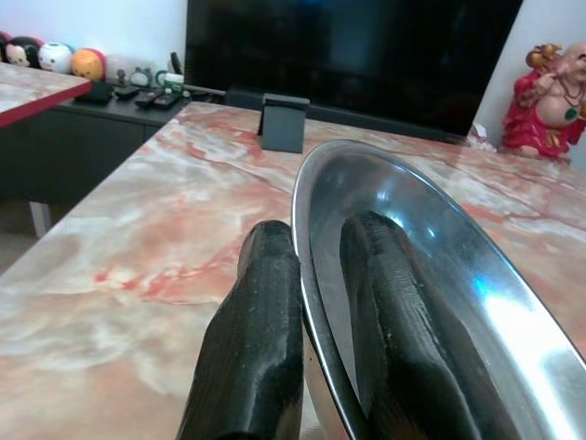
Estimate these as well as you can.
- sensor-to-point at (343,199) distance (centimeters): 16.8
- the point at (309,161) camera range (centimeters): 13.6
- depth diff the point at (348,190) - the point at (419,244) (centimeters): -3.8
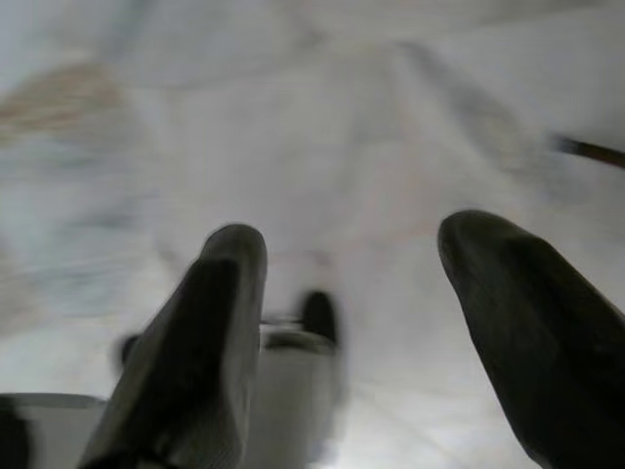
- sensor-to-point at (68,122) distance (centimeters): 75.0
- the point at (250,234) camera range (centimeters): 9.7
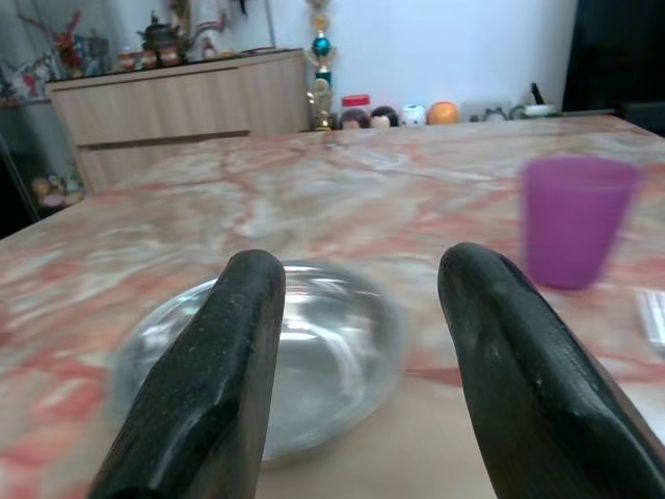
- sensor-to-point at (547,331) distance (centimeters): 6.5
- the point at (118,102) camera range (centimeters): 108.6
